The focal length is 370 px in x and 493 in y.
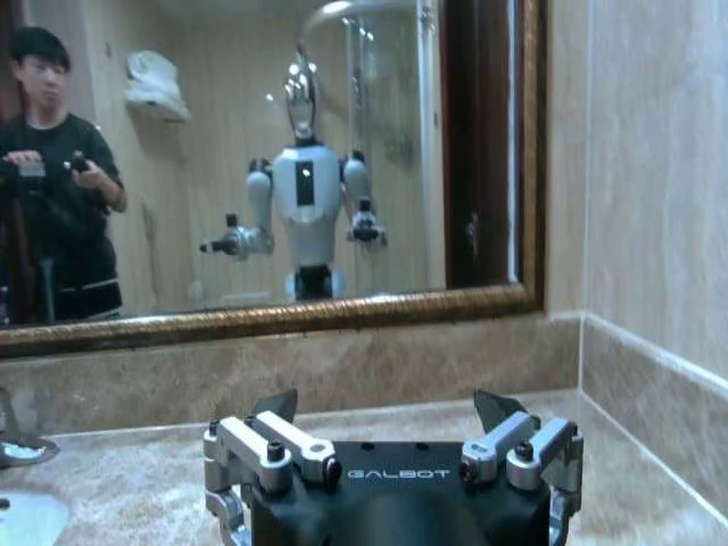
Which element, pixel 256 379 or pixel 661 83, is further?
pixel 256 379

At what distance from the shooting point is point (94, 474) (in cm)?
64.1

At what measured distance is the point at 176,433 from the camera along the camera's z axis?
735 millimetres

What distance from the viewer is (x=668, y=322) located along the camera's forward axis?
55.9 cm

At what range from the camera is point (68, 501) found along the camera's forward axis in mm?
588

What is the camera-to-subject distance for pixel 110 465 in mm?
660

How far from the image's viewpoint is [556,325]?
0.759 metres

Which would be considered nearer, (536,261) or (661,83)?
(661,83)

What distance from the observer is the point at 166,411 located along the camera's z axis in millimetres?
760

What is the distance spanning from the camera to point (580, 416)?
69.2cm

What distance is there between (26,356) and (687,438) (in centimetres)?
116.5

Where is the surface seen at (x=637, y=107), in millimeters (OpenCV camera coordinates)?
(444, -215, 606)

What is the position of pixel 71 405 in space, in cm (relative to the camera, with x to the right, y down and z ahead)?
(-61.1, 19.1, 75.6)

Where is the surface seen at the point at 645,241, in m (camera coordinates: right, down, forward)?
(0.453, -0.049, 0.601)

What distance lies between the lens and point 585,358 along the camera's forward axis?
29.72 inches

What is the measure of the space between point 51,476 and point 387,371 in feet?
2.024

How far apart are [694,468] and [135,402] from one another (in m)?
0.962

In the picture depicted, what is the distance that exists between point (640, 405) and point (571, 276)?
221mm

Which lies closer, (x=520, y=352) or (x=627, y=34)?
(x=627, y=34)

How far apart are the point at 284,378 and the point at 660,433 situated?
649 millimetres

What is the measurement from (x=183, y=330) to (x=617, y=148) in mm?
850
